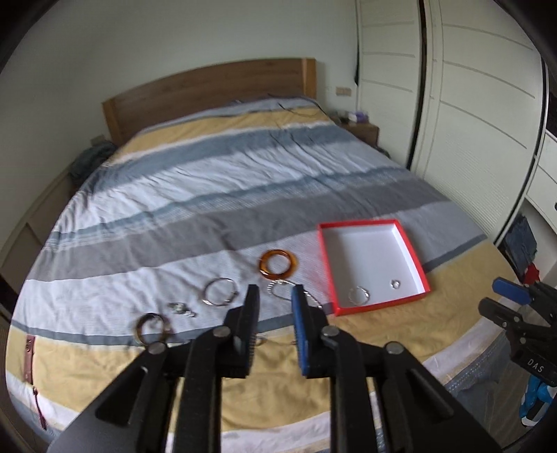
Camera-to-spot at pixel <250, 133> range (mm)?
~1126 mm
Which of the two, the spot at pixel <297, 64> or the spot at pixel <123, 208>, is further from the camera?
the spot at pixel <297, 64>
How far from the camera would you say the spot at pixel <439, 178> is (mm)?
~1122 mm
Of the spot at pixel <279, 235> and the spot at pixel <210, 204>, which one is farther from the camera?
the spot at pixel <210, 204>
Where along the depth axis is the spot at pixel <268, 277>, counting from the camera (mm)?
~424 mm
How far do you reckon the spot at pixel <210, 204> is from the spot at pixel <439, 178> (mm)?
~1456 mm
